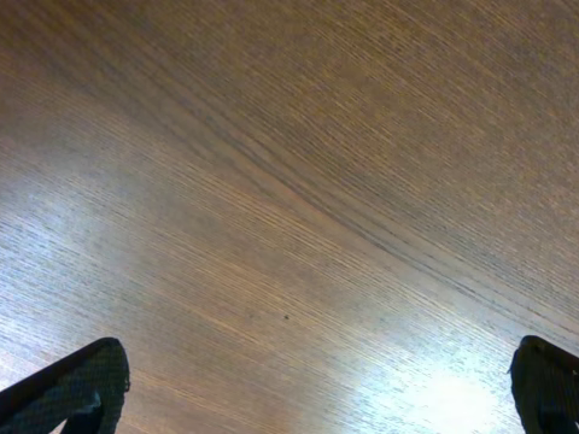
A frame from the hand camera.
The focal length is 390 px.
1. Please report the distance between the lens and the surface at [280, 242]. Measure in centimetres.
approx. 25.2 centimetres
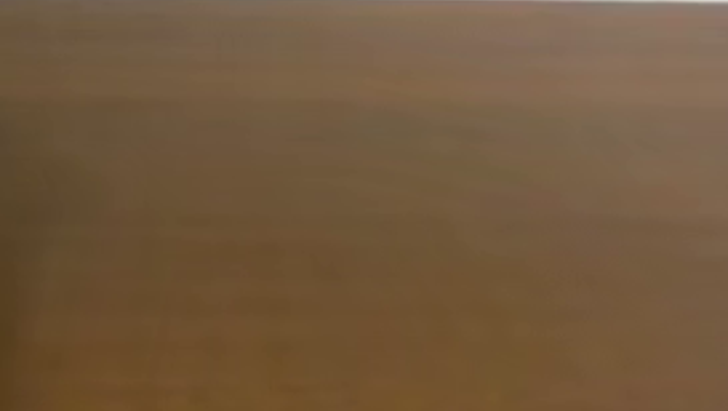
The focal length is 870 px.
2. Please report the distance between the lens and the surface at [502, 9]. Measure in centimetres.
approx. 61.4 centimetres
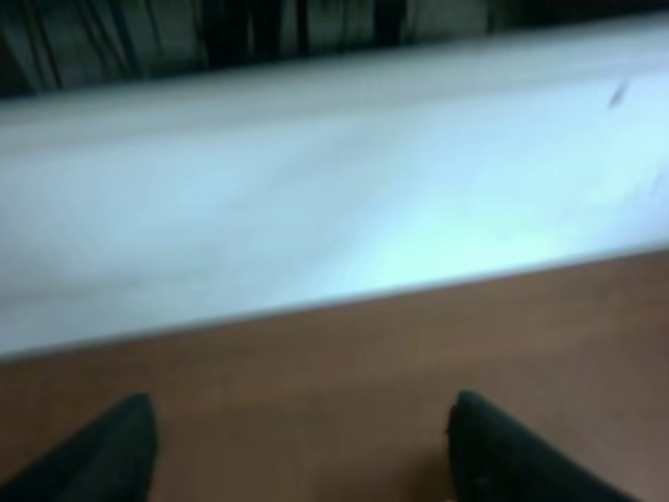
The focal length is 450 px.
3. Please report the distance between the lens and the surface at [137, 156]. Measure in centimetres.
approx. 49.3 centimetres
